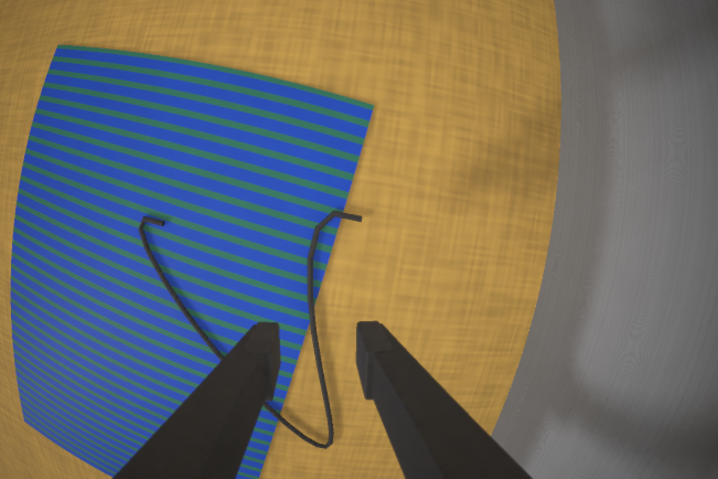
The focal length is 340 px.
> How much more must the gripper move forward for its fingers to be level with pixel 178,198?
77 millimeters
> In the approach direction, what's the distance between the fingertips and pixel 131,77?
75 millimeters
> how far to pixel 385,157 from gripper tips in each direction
Right: 43 millimeters, up: 90 millimeters, forward: 75 millimeters
